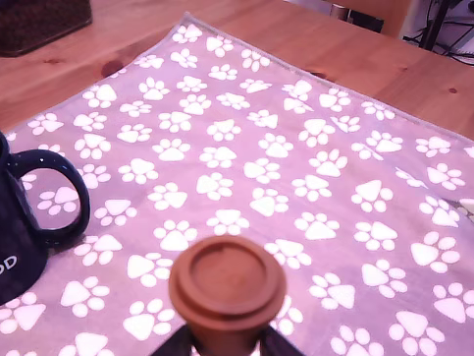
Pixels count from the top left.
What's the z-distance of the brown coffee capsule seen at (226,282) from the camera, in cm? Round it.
Its depth is about 11 centimeters.
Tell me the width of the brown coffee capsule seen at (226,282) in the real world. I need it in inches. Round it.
Around 1 inch, I'd say.
